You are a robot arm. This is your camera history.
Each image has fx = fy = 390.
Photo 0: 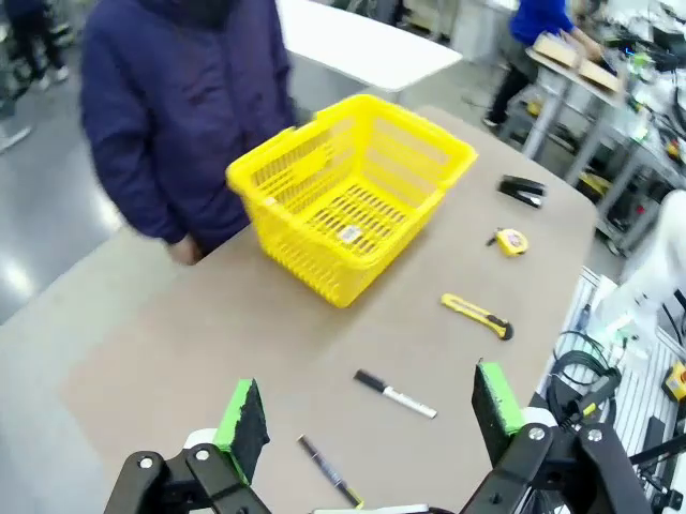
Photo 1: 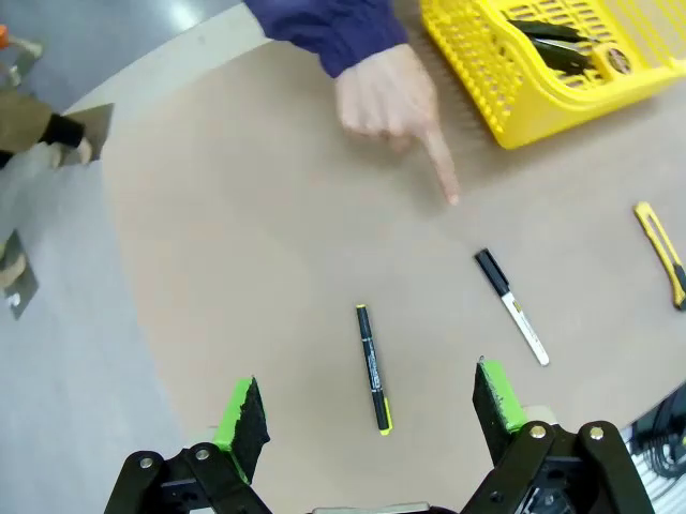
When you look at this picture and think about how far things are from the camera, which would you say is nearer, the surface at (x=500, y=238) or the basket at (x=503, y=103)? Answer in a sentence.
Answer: Comparing the surface at (x=500, y=238) with the basket at (x=503, y=103), the nearer to the camera is the basket at (x=503, y=103).
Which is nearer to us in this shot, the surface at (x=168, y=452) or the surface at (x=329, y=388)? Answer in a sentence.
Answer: Of the surface at (x=168, y=452) and the surface at (x=329, y=388), the camera is closer to the surface at (x=329, y=388).
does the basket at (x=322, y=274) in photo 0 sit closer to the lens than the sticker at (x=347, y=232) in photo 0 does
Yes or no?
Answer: yes
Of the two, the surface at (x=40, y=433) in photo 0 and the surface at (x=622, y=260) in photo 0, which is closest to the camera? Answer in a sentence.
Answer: Measured from the camera, the closer of the surface at (x=40, y=433) in photo 0 and the surface at (x=622, y=260) in photo 0 is the surface at (x=40, y=433) in photo 0.
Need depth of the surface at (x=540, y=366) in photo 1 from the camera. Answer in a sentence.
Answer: The camera sees the surface at (x=540, y=366) in photo 1 at a depth of 0.37 metres.
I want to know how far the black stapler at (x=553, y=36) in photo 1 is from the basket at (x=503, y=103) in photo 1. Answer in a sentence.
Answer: The real-world distance between the black stapler at (x=553, y=36) in photo 1 and the basket at (x=503, y=103) in photo 1 is approximately 0.19 metres.
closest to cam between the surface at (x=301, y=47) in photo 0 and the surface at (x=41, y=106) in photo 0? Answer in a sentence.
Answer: The surface at (x=301, y=47) in photo 0 and the surface at (x=41, y=106) in photo 0 differ in depth, and the closer of them is the surface at (x=301, y=47) in photo 0.
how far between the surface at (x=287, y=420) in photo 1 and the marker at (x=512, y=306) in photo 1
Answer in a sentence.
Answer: The distance separating the surface at (x=287, y=420) in photo 1 and the marker at (x=512, y=306) in photo 1 is roughly 0.26 metres.
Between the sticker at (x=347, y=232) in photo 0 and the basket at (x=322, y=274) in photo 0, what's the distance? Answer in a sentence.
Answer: The Euclidean distance from the sticker at (x=347, y=232) in photo 0 to the basket at (x=322, y=274) in photo 0 measures 0.18 metres.
